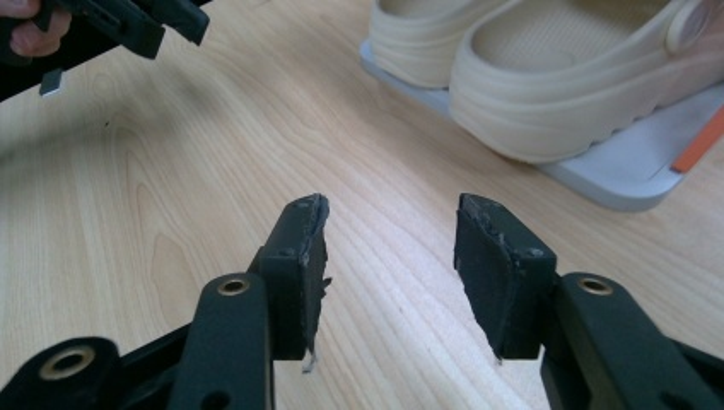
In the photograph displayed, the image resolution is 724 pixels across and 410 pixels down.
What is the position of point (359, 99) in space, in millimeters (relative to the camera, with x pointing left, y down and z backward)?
(1, -81, -289)

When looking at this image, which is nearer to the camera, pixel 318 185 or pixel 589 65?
pixel 589 65

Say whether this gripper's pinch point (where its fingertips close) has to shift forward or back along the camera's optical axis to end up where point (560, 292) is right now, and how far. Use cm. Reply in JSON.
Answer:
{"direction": "back", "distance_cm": 4.3}

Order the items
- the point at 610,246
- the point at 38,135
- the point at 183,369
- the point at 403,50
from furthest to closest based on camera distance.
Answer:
the point at 38,135 > the point at 403,50 > the point at 610,246 > the point at 183,369

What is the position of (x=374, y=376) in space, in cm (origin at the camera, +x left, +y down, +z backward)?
(-0.6, 7.8, -16.8)

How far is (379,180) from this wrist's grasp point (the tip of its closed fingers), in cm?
12.6

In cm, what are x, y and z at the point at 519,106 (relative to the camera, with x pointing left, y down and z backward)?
(-7.7, -4.7, -18.0)

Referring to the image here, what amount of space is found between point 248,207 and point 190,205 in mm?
45

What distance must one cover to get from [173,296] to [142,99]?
230 mm

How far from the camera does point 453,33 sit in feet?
0.743

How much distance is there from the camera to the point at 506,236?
3.10 inches

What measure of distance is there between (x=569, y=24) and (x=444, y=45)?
74 millimetres

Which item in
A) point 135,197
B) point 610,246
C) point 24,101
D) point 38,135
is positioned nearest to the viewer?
point 610,246

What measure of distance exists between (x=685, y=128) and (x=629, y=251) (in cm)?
8.3

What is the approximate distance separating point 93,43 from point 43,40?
22.2 cm

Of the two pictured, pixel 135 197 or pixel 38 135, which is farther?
pixel 38 135

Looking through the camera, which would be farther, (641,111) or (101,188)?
(101,188)

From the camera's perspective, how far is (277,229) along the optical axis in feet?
0.273

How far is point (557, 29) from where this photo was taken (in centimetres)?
22.2

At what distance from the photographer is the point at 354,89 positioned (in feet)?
0.978

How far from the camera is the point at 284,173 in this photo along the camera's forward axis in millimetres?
256

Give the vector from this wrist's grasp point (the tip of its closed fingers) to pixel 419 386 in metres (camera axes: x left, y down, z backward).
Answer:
(-0.017, 0.074, -0.050)

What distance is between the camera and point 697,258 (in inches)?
6.75

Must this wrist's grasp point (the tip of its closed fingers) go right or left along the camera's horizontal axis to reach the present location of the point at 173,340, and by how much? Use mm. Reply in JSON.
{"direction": "left", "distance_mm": 42}

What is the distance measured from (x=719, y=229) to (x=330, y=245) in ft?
0.637

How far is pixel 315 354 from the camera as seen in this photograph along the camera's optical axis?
179 mm

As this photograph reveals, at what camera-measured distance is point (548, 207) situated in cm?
20.2
